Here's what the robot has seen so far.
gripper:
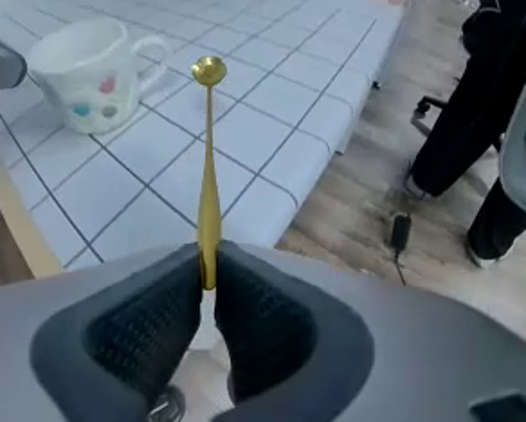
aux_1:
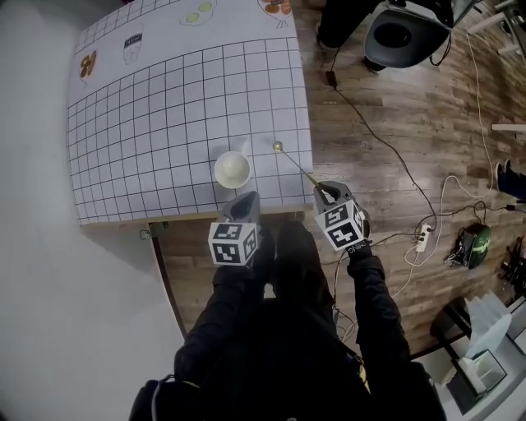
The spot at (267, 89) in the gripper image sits 28.5 cm from the camera.
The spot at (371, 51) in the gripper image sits 33.7 cm from the camera.
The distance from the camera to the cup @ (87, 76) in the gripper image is 17.3 cm.
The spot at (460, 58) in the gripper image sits 169.7 cm from the camera.
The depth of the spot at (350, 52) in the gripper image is 33.0 cm.
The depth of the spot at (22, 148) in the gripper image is 22.2 cm.
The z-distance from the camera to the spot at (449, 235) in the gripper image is 106.3 cm.
